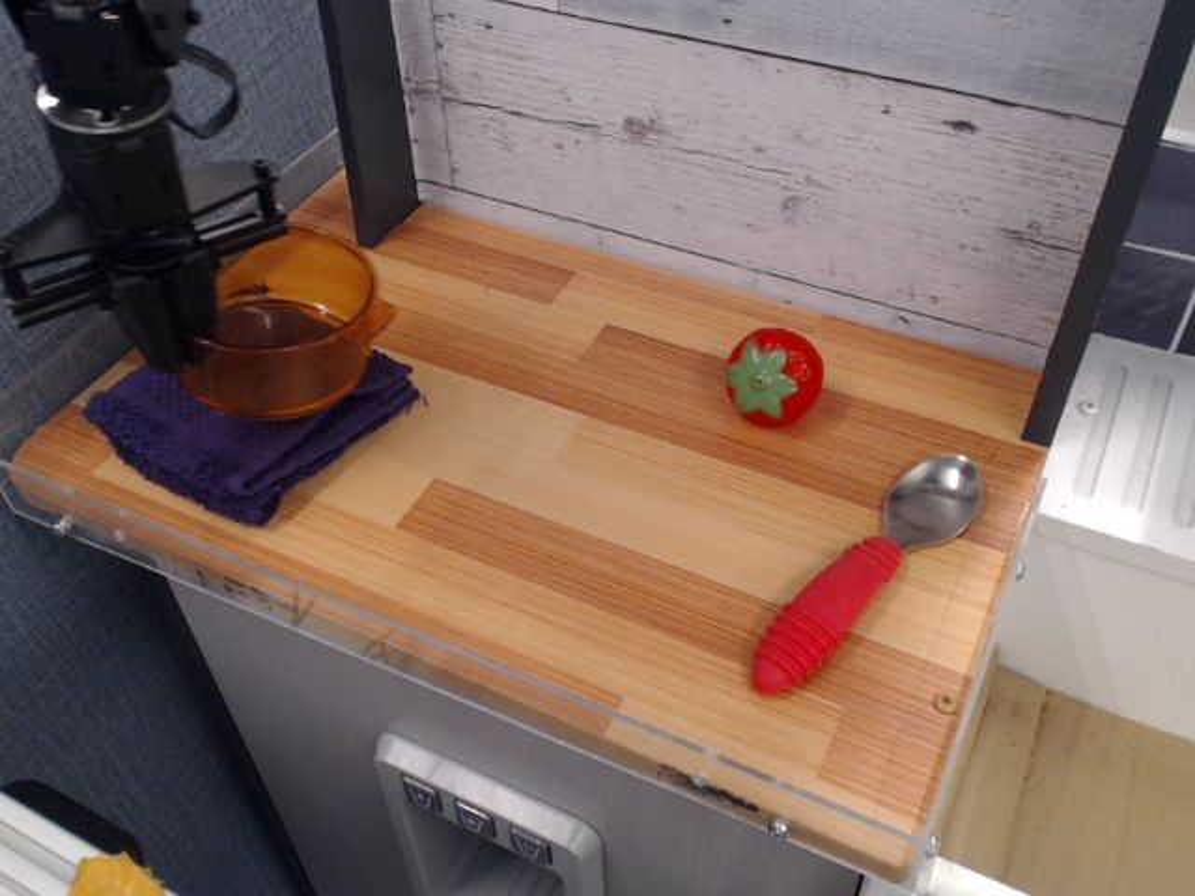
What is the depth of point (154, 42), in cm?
34.1
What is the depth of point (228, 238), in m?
0.417
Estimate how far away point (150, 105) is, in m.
0.355
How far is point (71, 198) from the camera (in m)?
0.393
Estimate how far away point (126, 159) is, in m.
0.365
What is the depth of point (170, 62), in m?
0.353
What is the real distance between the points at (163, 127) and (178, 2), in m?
0.039
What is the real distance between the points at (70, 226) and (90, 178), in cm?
2.8
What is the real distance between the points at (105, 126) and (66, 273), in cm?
7.0
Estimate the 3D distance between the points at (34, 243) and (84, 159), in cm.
3.8
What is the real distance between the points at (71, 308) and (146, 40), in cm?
10.1
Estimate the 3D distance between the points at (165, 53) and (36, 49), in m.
0.036
